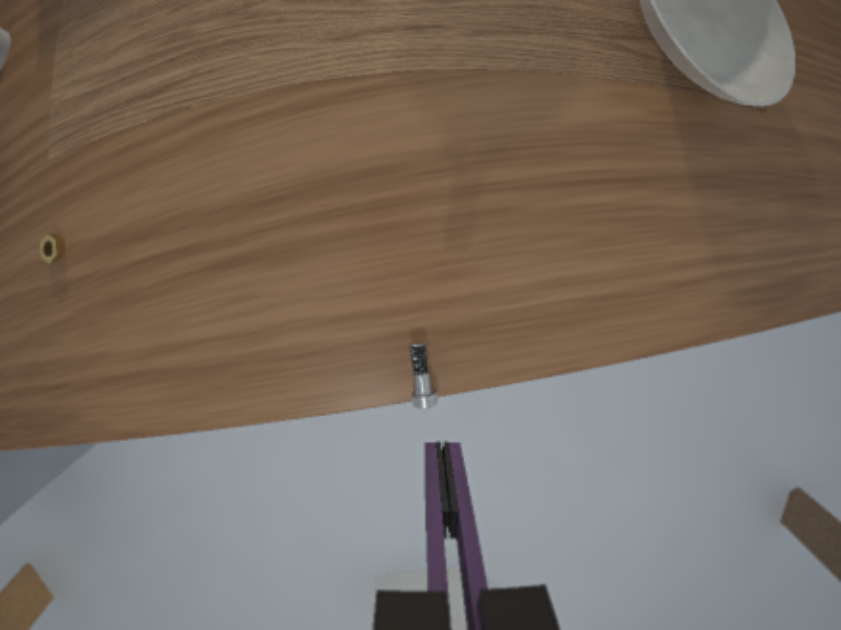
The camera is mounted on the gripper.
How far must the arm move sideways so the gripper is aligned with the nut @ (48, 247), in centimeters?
Left 28.4 centimeters
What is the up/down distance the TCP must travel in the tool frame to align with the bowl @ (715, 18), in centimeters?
Up 26.3 centimeters
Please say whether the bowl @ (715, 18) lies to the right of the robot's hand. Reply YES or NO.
YES
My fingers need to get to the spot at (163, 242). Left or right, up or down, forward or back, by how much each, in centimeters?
Left 17.2 centimeters, up 8.1 centimeters and forward 10.9 centimeters
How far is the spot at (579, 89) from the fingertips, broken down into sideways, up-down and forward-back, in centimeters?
Right 9.1 centimeters, up 17.4 centimeters and forward 11.3 centimeters
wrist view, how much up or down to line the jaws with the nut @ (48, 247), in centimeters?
Up 9.0 centimeters
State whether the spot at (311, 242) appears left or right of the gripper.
Left
